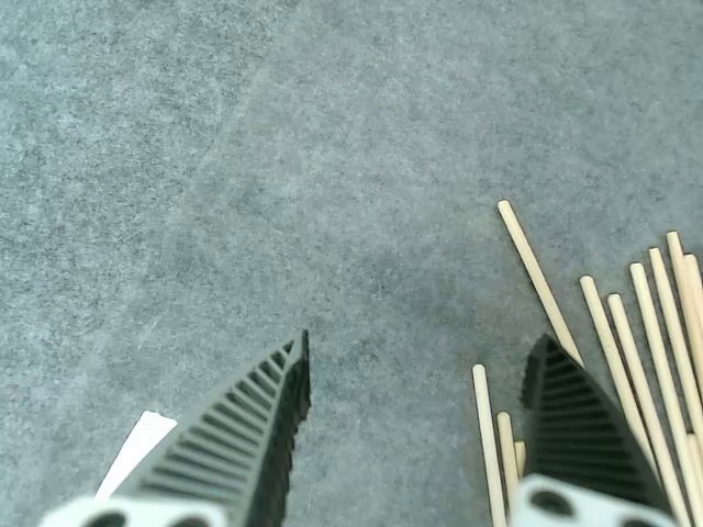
<question>From where this photo was taken, how far away is the surface at (493, 60)?
A: 171 mm
B: 253 mm
C: 115 mm</question>
<answer>B</answer>
<question>From where this photo was taken, how far away is the surface at (48, 272)?
A: 225 mm
B: 106 mm
C: 480 mm</question>
<answer>A</answer>
<question>From where this photo was taken, how far away is the pale wooden chopsticks located at (624, 333)?
A: 448 mm
B: 238 mm</question>
<answer>B</answer>
<question>From where this photo was taken, how far away is the surface at (539, 45)?
A: 181 mm
B: 256 mm</question>
<answer>B</answer>
<question>From where this photo was taken, how far away is the surface at (319, 453)?
A: 224 mm
B: 378 mm</question>
<answer>A</answer>
<question>From where this photo was taken, how far away is the surface at (119, 357)?
A: 618 mm
B: 371 mm
C: 134 mm
D: 223 mm</question>
<answer>D</answer>
